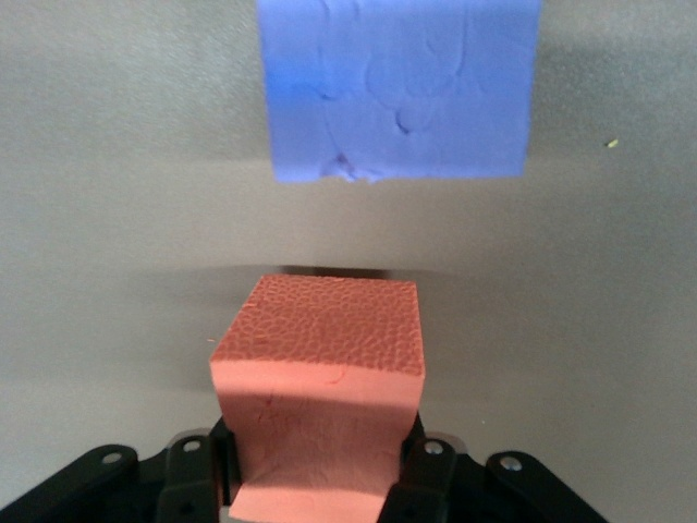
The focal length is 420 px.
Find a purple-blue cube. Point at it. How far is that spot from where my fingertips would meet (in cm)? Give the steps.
Where the fingertips would meet: at (325, 425), depth ≈ 16.4 cm
Purple-blue cube: at (401, 87), depth ≈ 9.3 cm
Forward = object depth − fingertip depth = 9.3 − 16.4 = -7.1 cm
Right of the fingertips ≈ 2.1 cm
Down from the fingertips ≈ -10.2 cm
Total distance = √(forward² + right² + down²) = √((-7.1)² + 2.1² + (-10.2)²) = 12.6 cm
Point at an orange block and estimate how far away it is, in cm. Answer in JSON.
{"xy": [322, 361], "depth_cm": 11.0}
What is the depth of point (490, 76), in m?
0.092
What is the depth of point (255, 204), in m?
0.167
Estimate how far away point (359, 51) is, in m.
0.091
